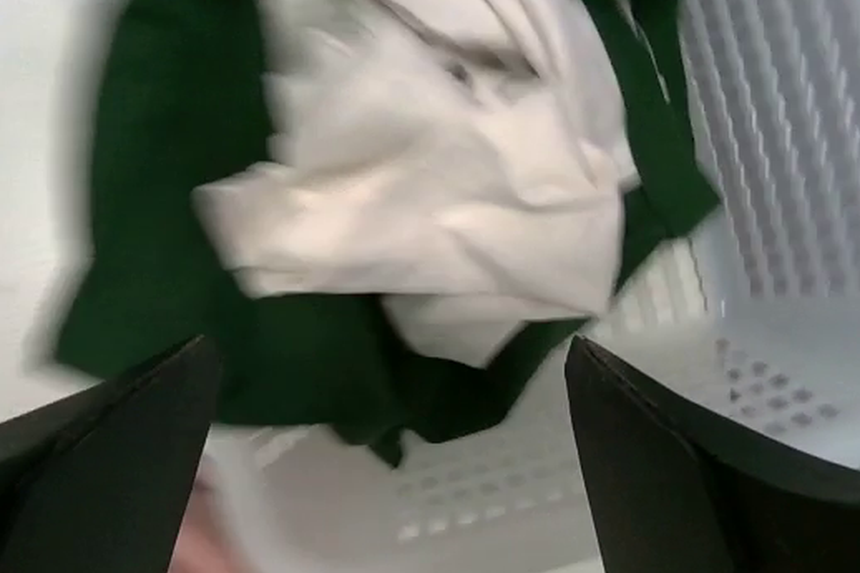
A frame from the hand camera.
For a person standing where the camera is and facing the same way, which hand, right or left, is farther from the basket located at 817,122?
Left.
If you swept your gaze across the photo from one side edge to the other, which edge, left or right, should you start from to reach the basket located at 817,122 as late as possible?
Left.
